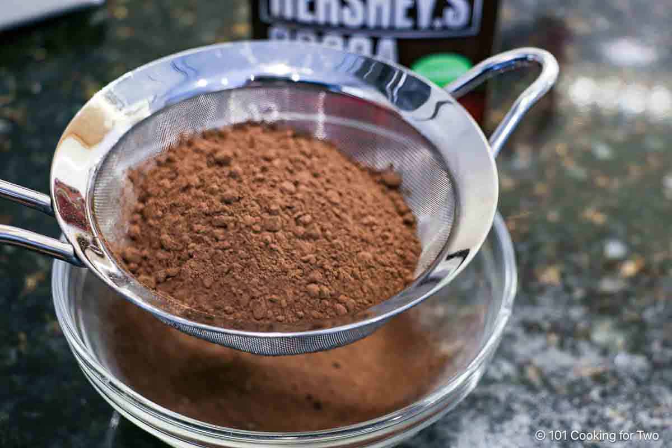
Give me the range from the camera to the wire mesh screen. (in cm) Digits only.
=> 43.0
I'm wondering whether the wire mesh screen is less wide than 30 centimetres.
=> Yep.
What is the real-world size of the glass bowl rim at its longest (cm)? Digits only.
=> 12.8
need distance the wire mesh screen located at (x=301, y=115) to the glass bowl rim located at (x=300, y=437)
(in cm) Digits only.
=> 13.7
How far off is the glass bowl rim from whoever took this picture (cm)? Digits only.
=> 34.0
